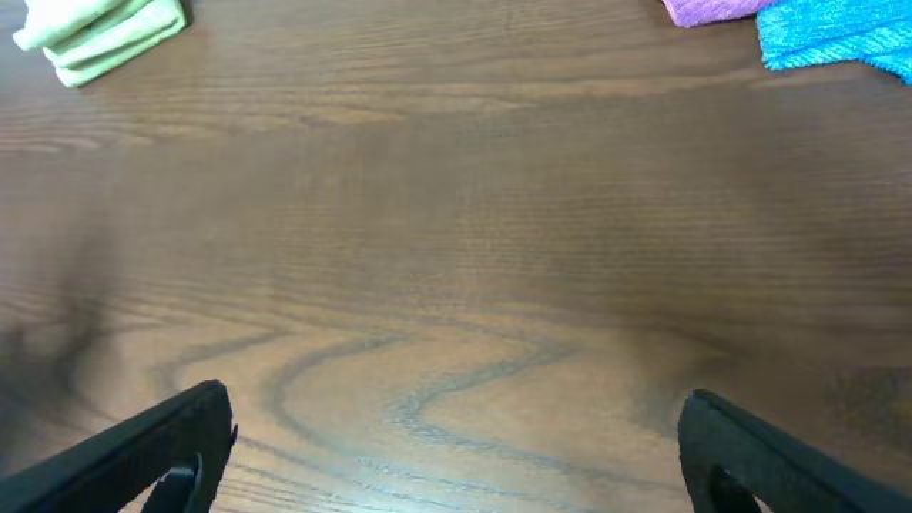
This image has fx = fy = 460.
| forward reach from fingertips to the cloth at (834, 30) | 236 mm |
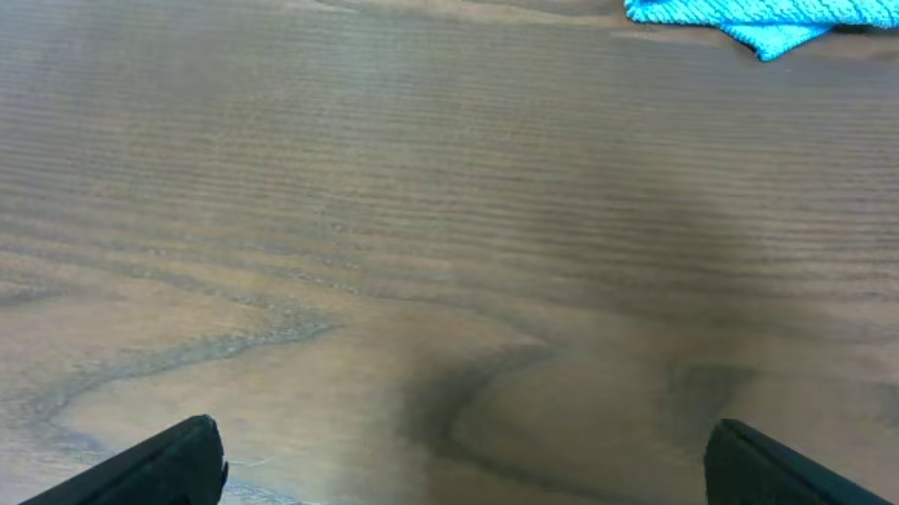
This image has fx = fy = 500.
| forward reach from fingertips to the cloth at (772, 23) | 222 mm |
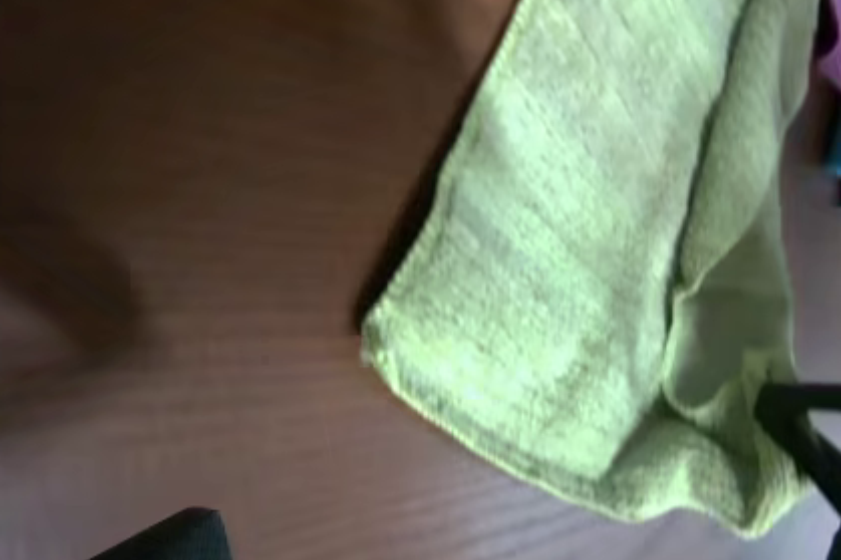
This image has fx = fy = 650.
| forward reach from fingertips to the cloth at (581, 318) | 129 mm |
